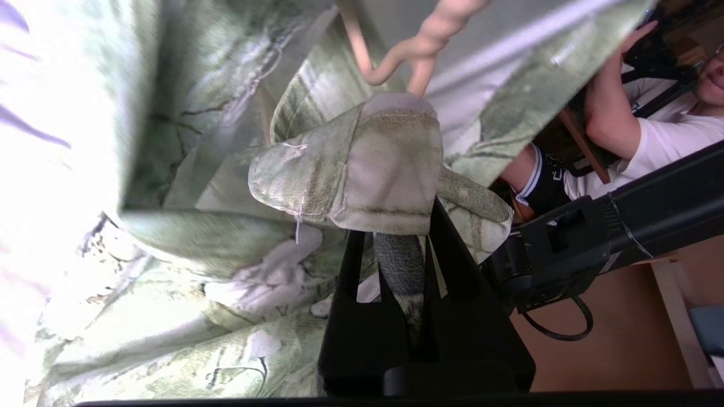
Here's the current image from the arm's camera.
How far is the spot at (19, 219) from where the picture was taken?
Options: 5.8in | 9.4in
9.4in
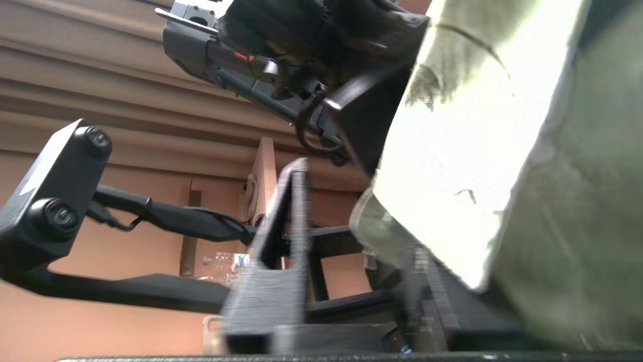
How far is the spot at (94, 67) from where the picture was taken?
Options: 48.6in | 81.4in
48.6in
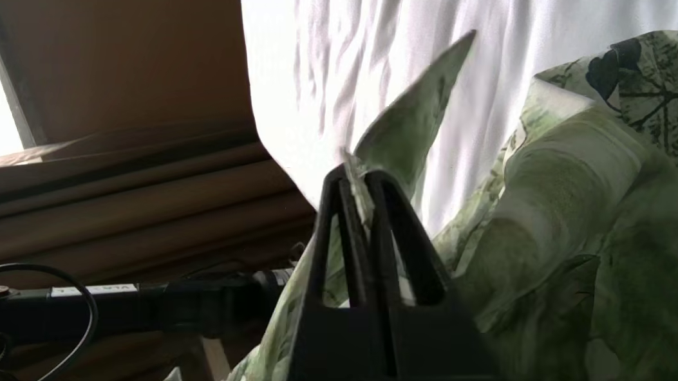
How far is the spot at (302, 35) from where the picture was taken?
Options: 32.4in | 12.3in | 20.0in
20.0in
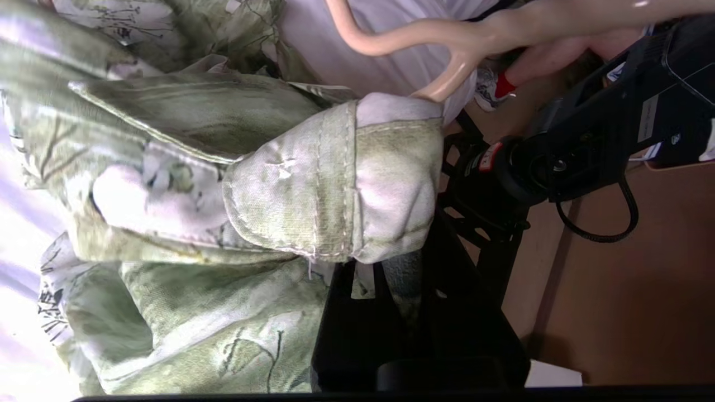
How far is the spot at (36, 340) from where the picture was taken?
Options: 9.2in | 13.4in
9.2in
